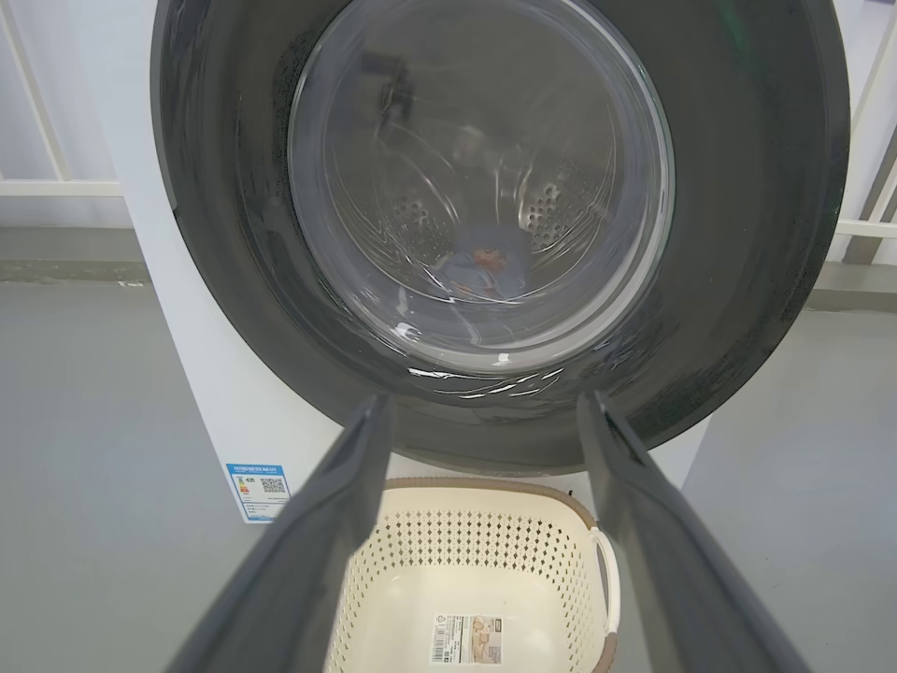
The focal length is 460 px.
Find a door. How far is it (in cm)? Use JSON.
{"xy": [484, 400], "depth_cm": 41.0}
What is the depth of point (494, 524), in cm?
52.2
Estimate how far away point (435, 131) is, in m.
0.354
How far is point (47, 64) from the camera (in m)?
0.802
